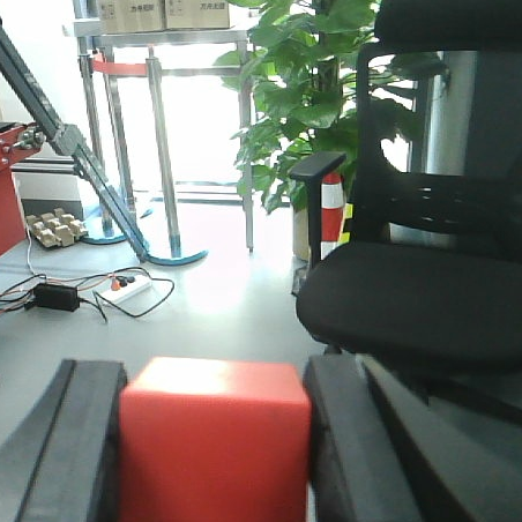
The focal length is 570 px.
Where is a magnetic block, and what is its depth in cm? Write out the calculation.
Position in the image: (215, 431)
Edges: (120, 446), (308, 449)
Size in the image = sqrt((308 - 120)**2 + (449 - 446)**2) = 188 px
True size ~ 2.9 cm
Distance = focal length * true size / size in the image = 570 * 2.9 / 188 = 8.8 cm
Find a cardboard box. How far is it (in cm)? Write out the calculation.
Position in the image: (194, 5)
Edges: (165, 5), (229, 5)
Size in the image = 229 - 165 = 64 px
True size ~ 24.0 cm
Distance = focal length * true size / size in the image = 570 * 24.0 / 64 = 213.8 cm
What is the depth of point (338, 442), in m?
0.08
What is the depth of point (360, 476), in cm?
7.6
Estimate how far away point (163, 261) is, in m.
2.47
